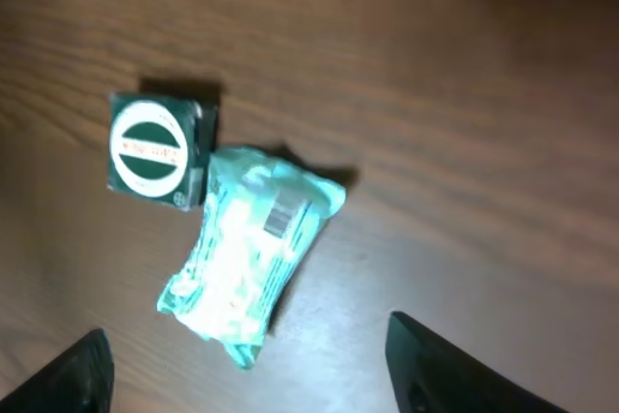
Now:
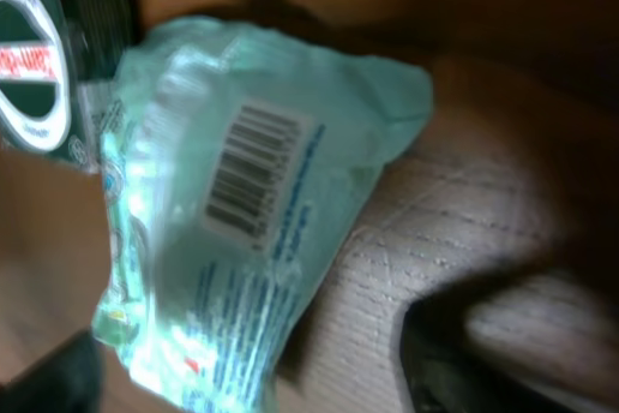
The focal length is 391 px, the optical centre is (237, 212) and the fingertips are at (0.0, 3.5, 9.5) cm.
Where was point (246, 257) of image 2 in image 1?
[276, 248]
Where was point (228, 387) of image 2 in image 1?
[252, 314]
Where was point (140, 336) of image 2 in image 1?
[196, 298]
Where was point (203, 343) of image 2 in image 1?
[244, 292]
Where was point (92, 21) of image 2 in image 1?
[202, 143]
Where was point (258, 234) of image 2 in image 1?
[283, 239]
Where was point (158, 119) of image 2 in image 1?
[244, 192]
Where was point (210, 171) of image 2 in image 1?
[266, 213]
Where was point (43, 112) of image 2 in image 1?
[156, 177]
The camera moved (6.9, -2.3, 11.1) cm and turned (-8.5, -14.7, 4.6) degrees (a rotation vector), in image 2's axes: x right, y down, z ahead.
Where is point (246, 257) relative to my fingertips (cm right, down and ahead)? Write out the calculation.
Match in image 1: (276, 248)
Lens distortion: small
With the camera's turn undone = (276, 248) rotated by (8.5, 14.7, -4.6) degrees = (383, 182)
Disparity in x = 383 − 246 = 137 px
Pixels from centre = 383 − 237 = 146 px
Depth = (focal length × move right − pixels from centre × move ahead) ÷ disparity = (391 × 6.9 − 146 × 11.1) ÷ 137 = (2697.9 − 1620.6) ÷ 137 = 1077.3 ÷ 137 = 7.9 cm
Right of the camera = (x − centre x) × depth ÷ focal length = (246 − 237) × 7.9 ÷ 391 = 0.2 cm
Down from the camera = (y − centre y) × depth ÷ focal length = (257 − 212) × 7.9 ÷ 391 = 0.9 cm
From the fingertips = (right, down, depth) − fingertips = (0.2, 0.9, 7.9) − (0.0, 3.5, 9.5) = (0.2, -2.6, -1.6) cm
Is that point where the fingertips would close? no
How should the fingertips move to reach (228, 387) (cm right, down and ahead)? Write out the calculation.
Match in image 1: (252, 314)
Lens distortion: small
With the camera's turn undone = (252, 314) rotated by (8.5, 14.7, -4.6) degrees = (360, 251)
Disparity in y = 251 − 387 = -136 px
Pixels from centre = 251 − 212 = 39 px
Depth = (focal length × move down − pixels from centre × move ahead) ÷ disparity = (391 × (-2.3) − 39 × 11.1) ÷ (-136) = (-899.3 − 432.9) ÷ (-136) = -1332.2 ÷ (-136) = 9.8 cm
Right of the camera = (x − centre x) × depth ÷ focal length = (228 − 237) × 9.8 ÷ 391 = -0.2 cm
Down from the camera = (y − centre y) × depth ÷ focal length = (387 − 212) × 9.8 ÷ 391 = 4.4 cm
From the fingertips = (right, down, depth) − fingertips = (-0.2, 4.4, 9.8) − (0.0, 3.5, 9.5) = (-0.2, 0.9, 0.3) cm
Is that point where the fingertips would close? yes
